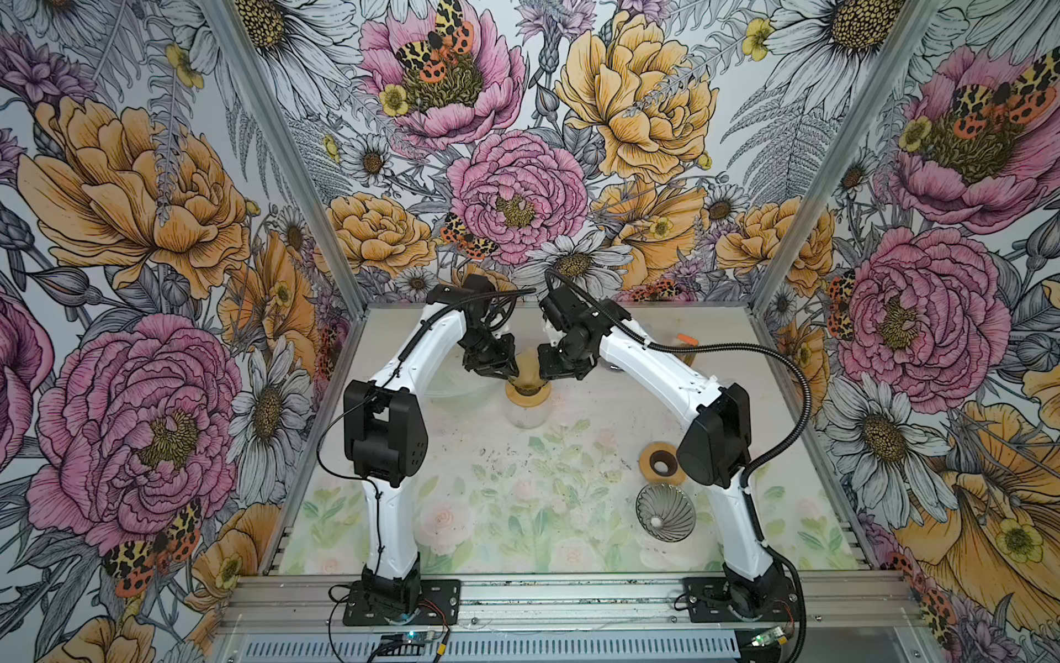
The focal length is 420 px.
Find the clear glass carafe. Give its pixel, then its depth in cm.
(526, 417), 100.5 cm
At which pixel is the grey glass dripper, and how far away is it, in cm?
(665, 510), 82.9 cm
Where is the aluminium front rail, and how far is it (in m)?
(884, 600), 0.765 m
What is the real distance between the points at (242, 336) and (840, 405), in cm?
126.5
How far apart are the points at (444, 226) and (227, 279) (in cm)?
49.2
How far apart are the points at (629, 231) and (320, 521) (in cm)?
97.4
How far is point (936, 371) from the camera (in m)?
0.724
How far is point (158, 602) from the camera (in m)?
0.618
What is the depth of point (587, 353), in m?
0.731
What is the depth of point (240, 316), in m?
0.791
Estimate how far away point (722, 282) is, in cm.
124.6
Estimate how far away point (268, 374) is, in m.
0.871
